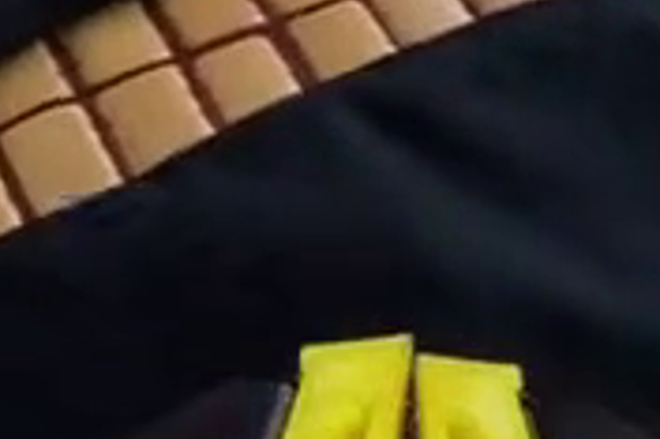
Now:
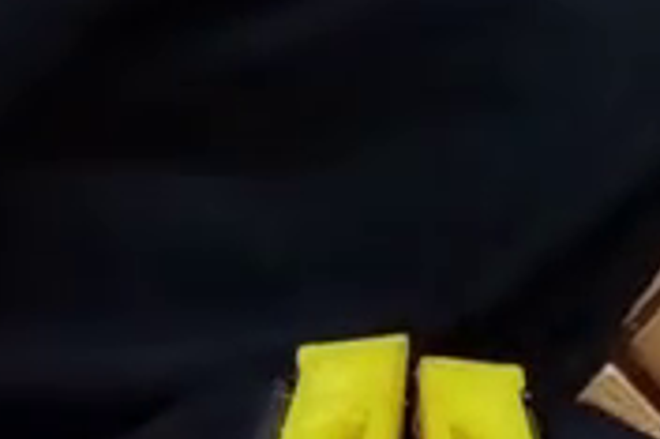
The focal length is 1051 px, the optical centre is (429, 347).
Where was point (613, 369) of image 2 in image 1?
out of view
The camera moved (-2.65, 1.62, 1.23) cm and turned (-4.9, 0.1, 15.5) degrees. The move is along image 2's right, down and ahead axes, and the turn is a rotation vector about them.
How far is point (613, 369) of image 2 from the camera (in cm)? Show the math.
Same point in image 1: out of view, so can't triangulate
Depth ≈ 21.0 cm
